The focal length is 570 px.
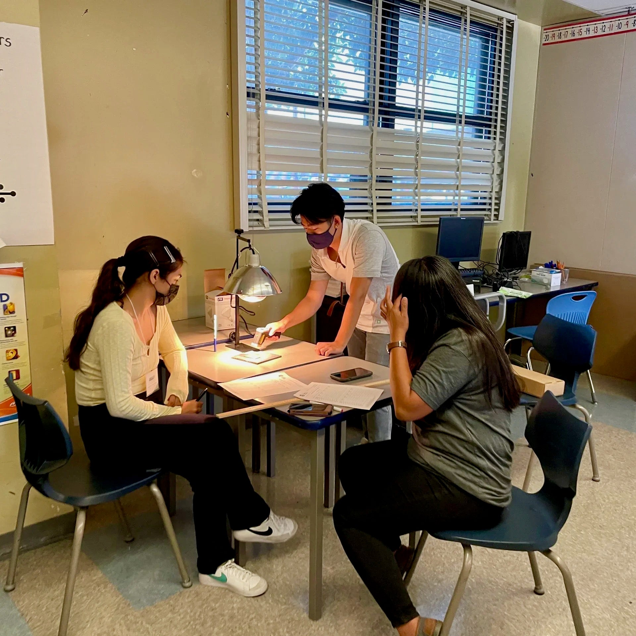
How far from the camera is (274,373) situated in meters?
2.19

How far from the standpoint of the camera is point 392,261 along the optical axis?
267 cm

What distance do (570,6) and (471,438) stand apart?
387 cm

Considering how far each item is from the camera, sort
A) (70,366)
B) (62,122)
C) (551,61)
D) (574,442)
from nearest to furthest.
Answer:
(574,442)
(70,366)
(62,122)
(551,61)

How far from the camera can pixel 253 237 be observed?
3.20m

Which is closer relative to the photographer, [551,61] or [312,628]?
[312,628]

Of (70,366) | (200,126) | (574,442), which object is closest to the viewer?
(574,442)

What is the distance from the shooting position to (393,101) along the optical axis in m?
3.75

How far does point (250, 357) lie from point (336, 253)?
0.65 m

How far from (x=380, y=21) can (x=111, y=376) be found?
286 centimetres

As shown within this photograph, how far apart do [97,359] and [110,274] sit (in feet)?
0.94

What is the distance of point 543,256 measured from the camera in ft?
16.1

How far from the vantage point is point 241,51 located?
291 centimetres

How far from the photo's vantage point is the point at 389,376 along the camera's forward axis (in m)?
2.10

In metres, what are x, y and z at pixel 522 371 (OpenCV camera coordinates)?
(0.97, 0.25, 2.70)

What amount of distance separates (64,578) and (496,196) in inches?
157

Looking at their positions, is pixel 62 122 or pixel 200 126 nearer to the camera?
pixel 62 122

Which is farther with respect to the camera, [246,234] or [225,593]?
[246,234]

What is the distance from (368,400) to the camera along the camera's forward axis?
1.87m

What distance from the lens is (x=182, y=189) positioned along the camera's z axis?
288cm

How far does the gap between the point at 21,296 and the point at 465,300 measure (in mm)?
1537

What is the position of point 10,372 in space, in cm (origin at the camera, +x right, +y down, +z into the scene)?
(-110, 19, 203)

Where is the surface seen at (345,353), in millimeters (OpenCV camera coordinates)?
(147, 194, 3057)
